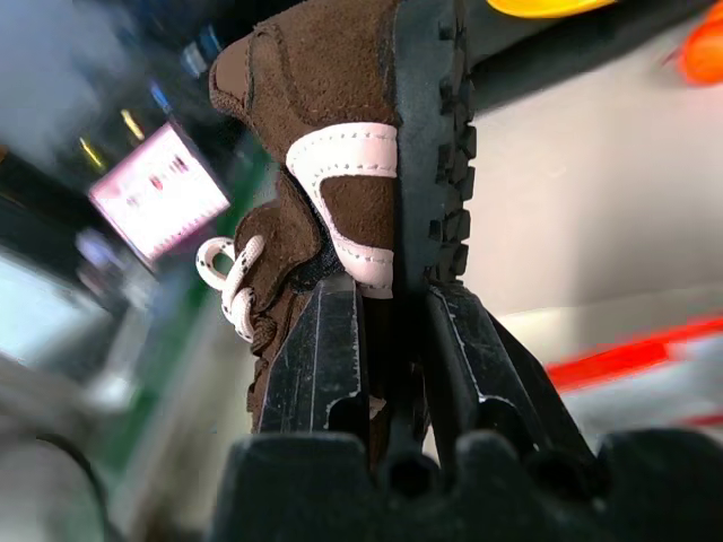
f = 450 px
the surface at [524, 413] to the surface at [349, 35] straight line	3 inches.
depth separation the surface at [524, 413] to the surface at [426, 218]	1 inch.
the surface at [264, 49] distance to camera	4 inches.
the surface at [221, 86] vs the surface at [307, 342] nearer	The surface at [307, 342].
